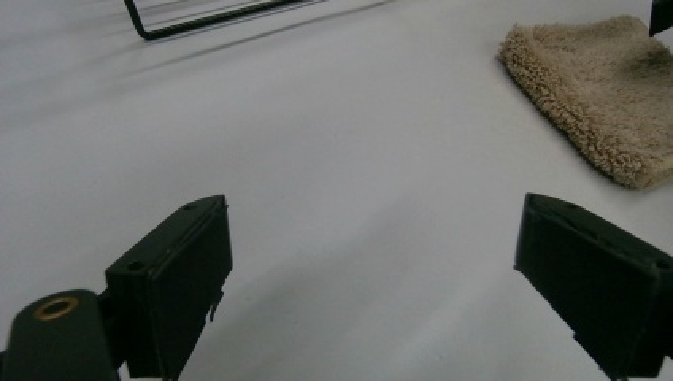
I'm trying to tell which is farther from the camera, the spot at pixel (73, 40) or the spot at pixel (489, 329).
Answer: The spot at pixel (73, 40), by depth.
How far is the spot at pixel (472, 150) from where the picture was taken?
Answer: Approximately 186 mm.
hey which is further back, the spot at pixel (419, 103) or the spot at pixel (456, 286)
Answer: The spot at pixel (419, 103), it's more distant.
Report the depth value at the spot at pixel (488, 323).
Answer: Close to 133 mm.
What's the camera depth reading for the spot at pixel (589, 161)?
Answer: Close to 193 mm.
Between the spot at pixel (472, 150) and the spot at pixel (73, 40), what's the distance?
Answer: About 232 mm apart.
